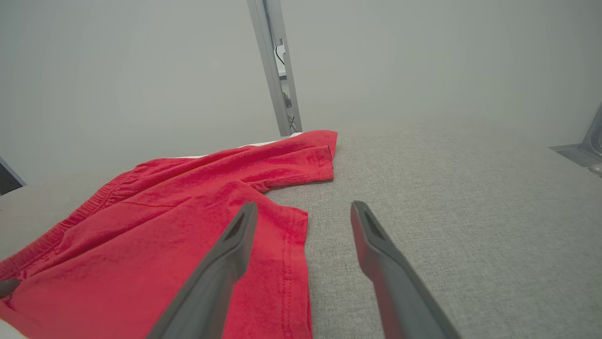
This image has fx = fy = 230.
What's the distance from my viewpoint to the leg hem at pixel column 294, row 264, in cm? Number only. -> 17.5
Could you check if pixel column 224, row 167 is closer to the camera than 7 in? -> No.
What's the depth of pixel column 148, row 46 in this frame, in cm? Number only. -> 56.8
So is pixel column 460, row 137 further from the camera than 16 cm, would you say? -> Yes.
